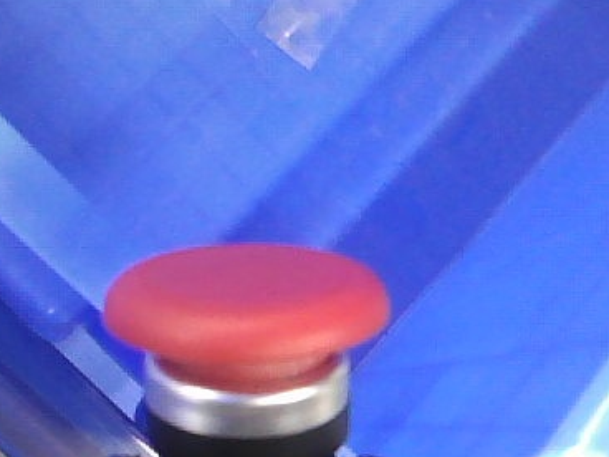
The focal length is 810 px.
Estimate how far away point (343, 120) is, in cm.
37.0
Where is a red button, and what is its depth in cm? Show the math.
Pixel: (234, 317)
Opposite edges: (105, 317), (388, 317)
Apparent span = 388 - 105 = 283 px
Actual span ~ 3.5 cm
Depth = focal length * actual span / apparent span = 810 * 3.5 / 283 = 10.0 cm
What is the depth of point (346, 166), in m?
0.37
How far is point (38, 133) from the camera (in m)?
0.33
